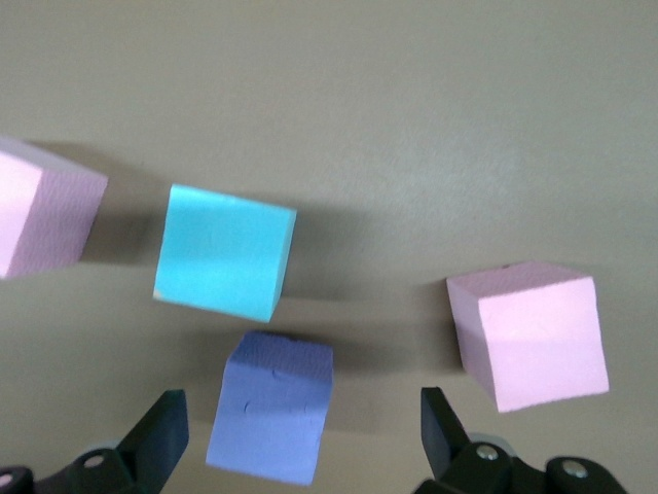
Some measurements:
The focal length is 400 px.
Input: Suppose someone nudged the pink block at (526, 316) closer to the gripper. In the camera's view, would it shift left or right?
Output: left
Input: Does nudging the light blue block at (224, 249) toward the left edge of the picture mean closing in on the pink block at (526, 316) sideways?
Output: no
